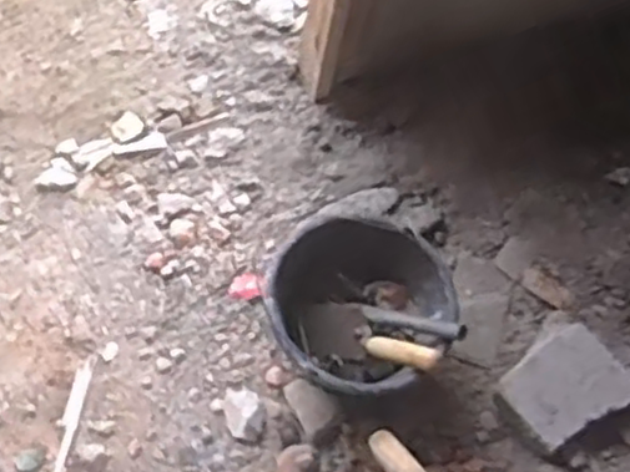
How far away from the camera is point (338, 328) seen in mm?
1360

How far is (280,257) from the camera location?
1339 millimetres

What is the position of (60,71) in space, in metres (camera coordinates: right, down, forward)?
(-0.464, -0.301, 1.591)

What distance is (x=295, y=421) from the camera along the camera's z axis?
1369mm

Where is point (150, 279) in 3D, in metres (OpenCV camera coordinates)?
(-0.270, 0.072, 1.448)

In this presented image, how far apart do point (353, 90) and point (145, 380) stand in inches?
23.62

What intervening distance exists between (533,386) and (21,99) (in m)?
0.984

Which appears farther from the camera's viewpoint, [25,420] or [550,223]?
[550,223]

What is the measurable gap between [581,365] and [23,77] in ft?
3.467

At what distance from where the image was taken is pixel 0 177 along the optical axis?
1489 mm

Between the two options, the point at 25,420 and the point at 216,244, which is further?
the point at 216,244

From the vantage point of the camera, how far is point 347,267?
136.8cm

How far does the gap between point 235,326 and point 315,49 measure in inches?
19.52

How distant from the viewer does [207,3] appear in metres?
1.691

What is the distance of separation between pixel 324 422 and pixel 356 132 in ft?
1.671

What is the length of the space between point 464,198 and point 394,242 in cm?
26.5

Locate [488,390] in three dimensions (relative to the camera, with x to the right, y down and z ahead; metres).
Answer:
(0.265, 0.239, 1.419)

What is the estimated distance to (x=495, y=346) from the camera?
1449mm

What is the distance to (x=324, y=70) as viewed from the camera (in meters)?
1.544

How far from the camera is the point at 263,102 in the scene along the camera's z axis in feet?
5.250
